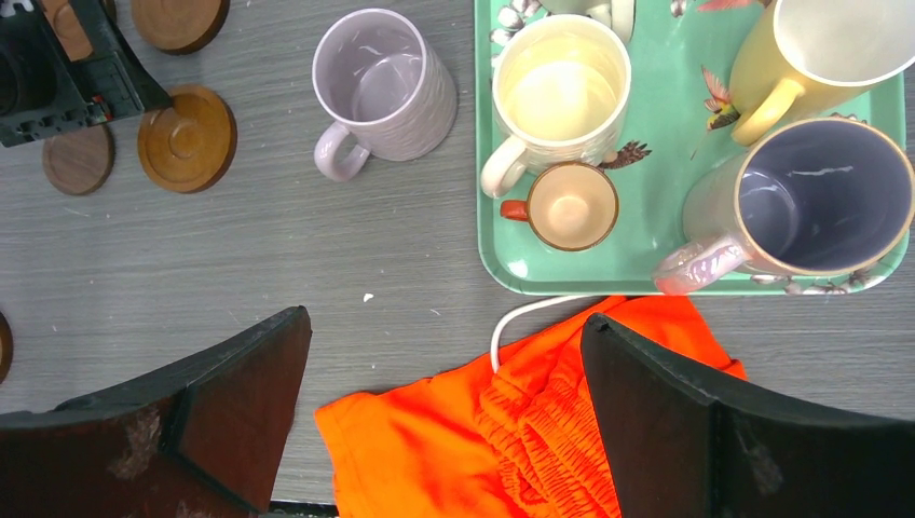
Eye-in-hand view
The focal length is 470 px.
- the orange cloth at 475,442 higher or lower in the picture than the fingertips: lower
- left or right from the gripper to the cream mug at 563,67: right
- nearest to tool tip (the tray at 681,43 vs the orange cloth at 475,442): the orange cloth
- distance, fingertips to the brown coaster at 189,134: 17.2 inches
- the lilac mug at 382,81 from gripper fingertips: 13.3 inches
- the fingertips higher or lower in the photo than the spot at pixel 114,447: higher
